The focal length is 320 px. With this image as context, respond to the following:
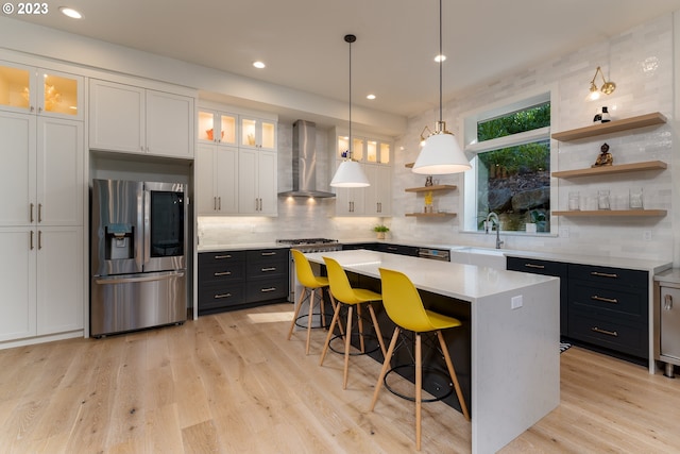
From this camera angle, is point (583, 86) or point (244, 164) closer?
point (583, 86)

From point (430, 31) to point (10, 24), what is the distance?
13.1ft

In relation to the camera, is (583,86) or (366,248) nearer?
(583,86)

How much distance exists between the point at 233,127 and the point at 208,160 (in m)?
0.63

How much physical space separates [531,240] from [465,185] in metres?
1.29

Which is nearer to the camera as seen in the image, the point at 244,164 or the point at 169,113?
the point at 169,113

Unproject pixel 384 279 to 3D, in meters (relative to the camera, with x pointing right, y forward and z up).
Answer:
(0.28, 2.02, -0.33)

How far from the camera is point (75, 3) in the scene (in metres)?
2.79

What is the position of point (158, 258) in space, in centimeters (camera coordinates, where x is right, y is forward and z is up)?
(-204, 362, -36)

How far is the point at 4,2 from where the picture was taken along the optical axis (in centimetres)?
279

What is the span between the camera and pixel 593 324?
292 cm

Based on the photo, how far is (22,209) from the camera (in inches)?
122

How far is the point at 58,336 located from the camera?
330cm

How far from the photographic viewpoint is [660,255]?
298cm

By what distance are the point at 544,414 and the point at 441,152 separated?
1.80 m

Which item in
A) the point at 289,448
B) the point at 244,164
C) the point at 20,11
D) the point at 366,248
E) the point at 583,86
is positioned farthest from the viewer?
the point at 366,248

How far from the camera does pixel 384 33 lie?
3.25 metres

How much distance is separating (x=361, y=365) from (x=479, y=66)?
3.71m

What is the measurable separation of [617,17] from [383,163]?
363cm

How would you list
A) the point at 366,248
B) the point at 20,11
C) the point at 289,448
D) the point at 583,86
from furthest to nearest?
the point at 366,248 → the point at 583,86 → the point at 20,11 → the point at 289,448

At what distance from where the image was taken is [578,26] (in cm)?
311

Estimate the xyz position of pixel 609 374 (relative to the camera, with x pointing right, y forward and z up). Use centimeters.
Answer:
(215, 257, -118)

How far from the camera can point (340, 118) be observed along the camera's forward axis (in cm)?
506
